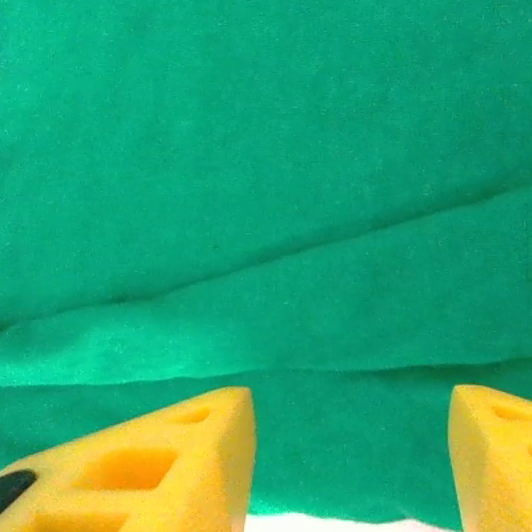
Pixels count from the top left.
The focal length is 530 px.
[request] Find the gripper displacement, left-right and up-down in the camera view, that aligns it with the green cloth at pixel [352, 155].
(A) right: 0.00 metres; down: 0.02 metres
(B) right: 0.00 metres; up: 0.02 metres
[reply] (B)
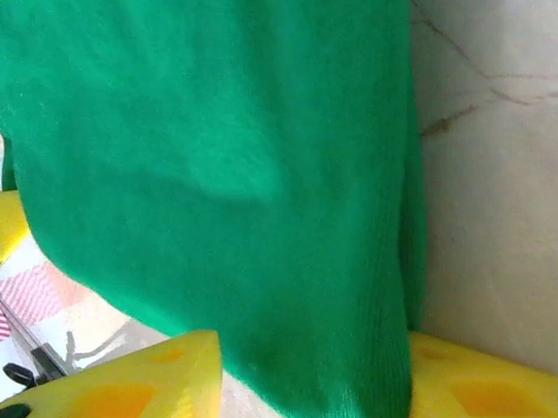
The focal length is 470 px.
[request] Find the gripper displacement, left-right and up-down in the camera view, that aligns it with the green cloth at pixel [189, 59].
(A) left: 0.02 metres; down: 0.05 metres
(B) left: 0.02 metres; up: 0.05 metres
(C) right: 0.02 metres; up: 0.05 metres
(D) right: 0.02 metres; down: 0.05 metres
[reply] (B)
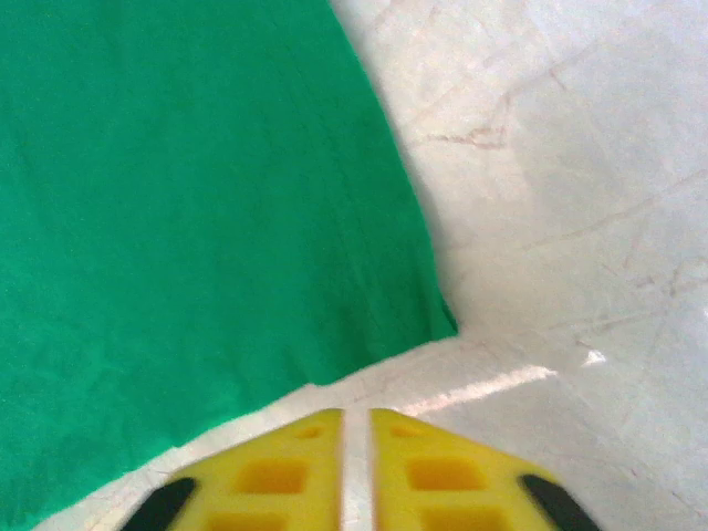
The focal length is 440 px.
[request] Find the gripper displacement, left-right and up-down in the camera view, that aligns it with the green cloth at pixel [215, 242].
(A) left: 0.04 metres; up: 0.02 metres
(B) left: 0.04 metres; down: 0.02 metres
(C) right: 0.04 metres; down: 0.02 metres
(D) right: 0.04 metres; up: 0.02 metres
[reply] (A)
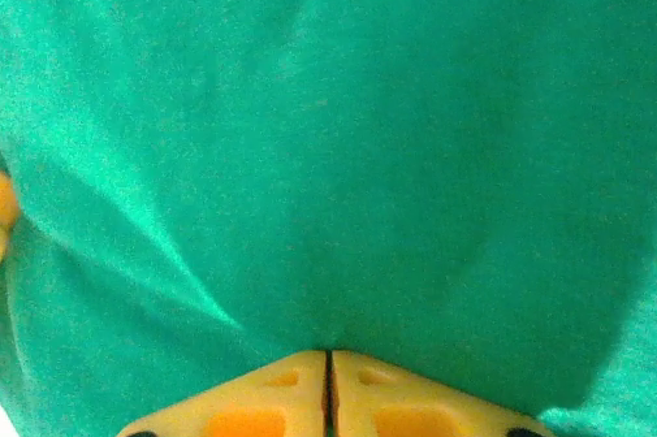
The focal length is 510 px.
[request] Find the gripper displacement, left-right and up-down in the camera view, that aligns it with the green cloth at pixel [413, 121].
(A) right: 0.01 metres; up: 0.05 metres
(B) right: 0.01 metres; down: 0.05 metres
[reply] (A)
